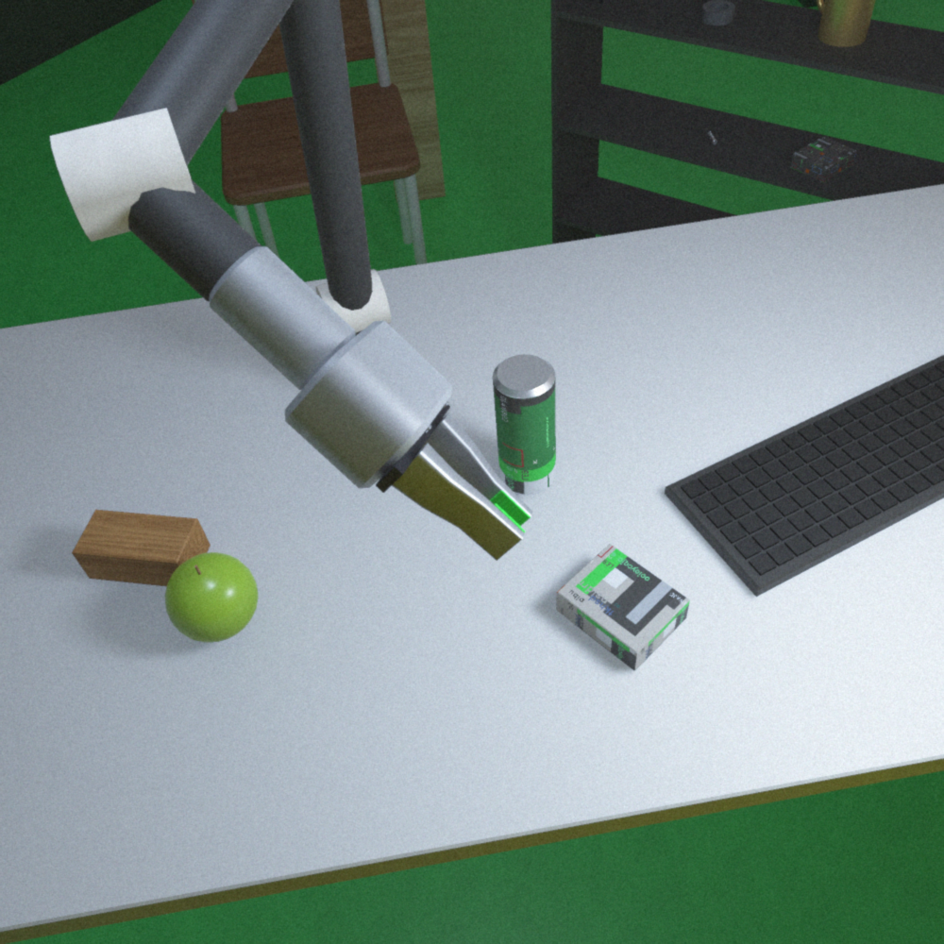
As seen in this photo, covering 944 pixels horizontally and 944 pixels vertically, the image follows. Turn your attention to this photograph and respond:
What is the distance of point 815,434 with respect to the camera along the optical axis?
0.845m

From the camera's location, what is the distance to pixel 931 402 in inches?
34.04

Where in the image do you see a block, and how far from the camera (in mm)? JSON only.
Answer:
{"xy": [138, 547], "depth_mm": 783}

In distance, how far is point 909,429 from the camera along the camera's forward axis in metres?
0.840

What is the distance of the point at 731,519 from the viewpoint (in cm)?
78.7

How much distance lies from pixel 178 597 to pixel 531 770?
12.12 inches

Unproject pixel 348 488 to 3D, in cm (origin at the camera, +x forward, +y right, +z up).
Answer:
(86.5, -11.8, -1.6)

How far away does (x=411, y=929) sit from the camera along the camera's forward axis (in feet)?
4.567

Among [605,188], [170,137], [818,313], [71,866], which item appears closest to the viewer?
[170,137]

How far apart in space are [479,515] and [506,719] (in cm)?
28.6

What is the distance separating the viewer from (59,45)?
358.3cm

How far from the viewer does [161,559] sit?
77.2cm

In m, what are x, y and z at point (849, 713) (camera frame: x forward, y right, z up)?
(0.682, 0.285, -0.182)

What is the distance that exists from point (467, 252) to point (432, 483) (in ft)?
7.098

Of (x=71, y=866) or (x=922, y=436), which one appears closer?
(x=71, y=866)

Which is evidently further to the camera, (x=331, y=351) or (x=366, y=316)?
(x=366, y=316)

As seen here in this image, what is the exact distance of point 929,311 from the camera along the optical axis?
97.0 cm

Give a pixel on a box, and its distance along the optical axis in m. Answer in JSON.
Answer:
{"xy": [622, 606], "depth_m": 0.724}

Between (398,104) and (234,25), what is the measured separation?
1811 mm
